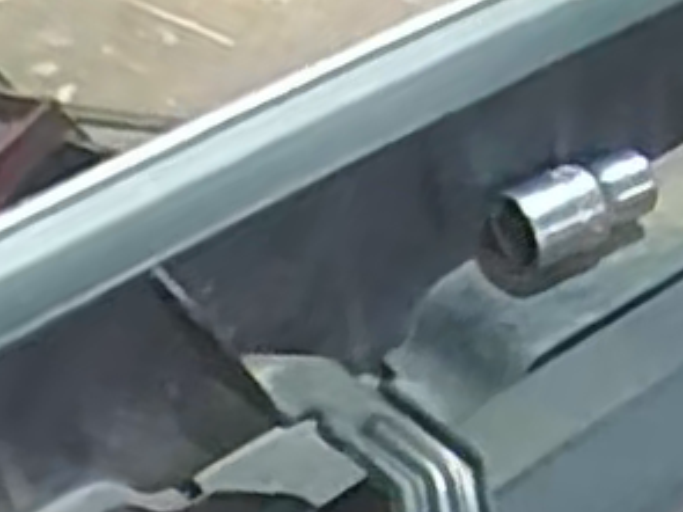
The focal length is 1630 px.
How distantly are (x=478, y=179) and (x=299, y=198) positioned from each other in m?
0.051

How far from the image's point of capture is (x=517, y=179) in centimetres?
40.0

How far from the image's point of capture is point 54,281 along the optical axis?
0.343 metres

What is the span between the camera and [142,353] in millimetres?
349

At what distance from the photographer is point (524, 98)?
0.396 meters

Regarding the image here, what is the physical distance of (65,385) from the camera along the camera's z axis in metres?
0.341

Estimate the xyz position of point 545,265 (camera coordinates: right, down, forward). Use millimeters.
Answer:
(49, 2, 393)

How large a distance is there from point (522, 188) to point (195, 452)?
4.00 inches

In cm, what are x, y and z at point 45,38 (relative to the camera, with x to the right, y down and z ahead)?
(-38.1, -27.9, 214.6)

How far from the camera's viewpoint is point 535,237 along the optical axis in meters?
0.391

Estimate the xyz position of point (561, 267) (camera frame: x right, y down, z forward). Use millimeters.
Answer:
(54, 3, 395)

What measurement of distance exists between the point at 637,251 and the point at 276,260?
0.095 metres

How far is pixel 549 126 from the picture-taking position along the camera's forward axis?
0.400 metres

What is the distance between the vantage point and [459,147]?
388 millimetres

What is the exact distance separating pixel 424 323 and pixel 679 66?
0.094m

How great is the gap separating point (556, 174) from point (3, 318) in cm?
13.8

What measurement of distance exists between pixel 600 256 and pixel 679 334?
3.6cm

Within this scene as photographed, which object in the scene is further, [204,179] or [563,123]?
[563,123]

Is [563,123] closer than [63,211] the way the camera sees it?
No

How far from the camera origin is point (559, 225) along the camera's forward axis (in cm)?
39.1
